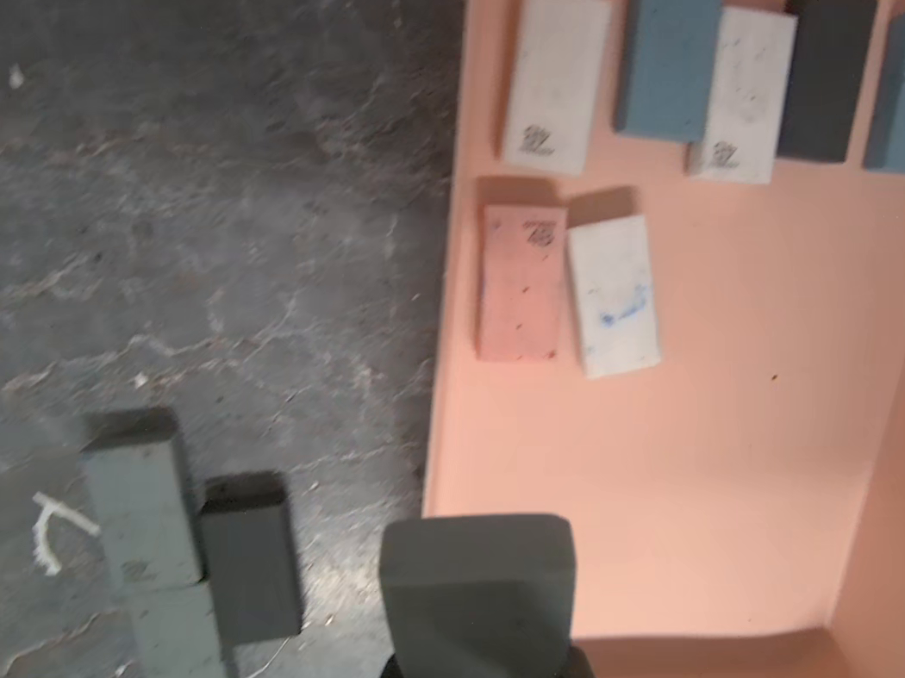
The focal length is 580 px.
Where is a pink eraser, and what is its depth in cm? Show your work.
Position in the image: (521, 300)
Edges: (482, 282), (563, 286)
Span in pixels = sqrt((563 - 482)^2 + (286 - 282)^2) = 81 px
Physical span ≈ 2.4 cm
Distance = focal length * physical span / span in pixels = 580 * 2.4 / 81 = 17.2 cm
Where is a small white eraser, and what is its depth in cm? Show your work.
Position in the image: (561, 20)
Edges: (512, 72), (598, 87)
Span in pixels = sqrt((598 - 512)^2 + (87 - 72)^2) = 87 px
Physical span ≈ 2.5 cm
Distance = focal length * physical span / span in pixels = 580 * 2.5 / 87 = 16.7 cm
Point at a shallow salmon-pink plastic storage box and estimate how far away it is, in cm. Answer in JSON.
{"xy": [774, 482], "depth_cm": 21.2}
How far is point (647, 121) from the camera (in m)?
0.166
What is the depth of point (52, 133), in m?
0.150
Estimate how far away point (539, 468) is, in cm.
19.4
